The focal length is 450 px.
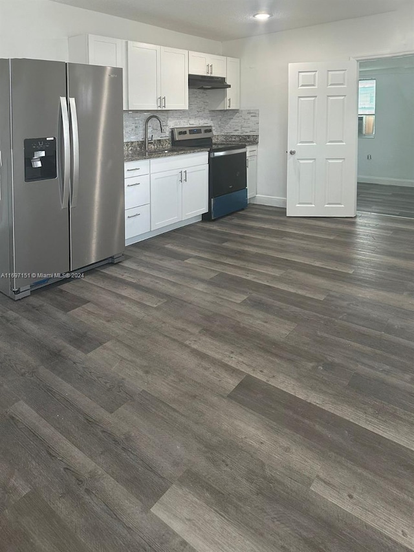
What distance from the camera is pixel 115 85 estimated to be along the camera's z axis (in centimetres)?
377

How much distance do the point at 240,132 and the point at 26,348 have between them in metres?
5.07

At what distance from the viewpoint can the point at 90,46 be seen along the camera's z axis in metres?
4.18

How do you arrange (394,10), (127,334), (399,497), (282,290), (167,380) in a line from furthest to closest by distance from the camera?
1. (394,10)
2. (282,290)
3. (127,334)
4. (167,380)
5. (399,497)

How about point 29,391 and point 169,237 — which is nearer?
point 29,391

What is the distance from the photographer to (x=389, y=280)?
3.72 metres

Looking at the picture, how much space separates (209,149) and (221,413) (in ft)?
13.4

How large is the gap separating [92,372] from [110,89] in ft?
8.10

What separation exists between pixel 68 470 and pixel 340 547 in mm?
1025

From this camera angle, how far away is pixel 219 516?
1.53 metres

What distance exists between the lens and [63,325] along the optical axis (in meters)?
2.96

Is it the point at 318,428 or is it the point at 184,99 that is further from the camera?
the point at 184,99

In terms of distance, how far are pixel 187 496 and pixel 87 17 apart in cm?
461

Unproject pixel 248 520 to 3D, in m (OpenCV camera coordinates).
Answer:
(0.14, 0.83, 1.51)

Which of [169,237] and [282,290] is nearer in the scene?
[282,290]

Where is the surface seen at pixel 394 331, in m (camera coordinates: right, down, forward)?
(1.20, 0.36, 2.85)

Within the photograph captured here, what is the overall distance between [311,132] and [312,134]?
0.03m

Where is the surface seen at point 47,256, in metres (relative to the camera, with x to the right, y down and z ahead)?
(-1.25, -0.15, 3.50)

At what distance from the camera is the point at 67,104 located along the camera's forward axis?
3365mm

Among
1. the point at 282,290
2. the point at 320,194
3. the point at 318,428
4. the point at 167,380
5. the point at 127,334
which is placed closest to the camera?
the point at 318,428

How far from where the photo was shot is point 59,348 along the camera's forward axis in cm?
267

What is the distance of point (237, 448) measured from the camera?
1.86 metres

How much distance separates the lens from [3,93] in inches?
120
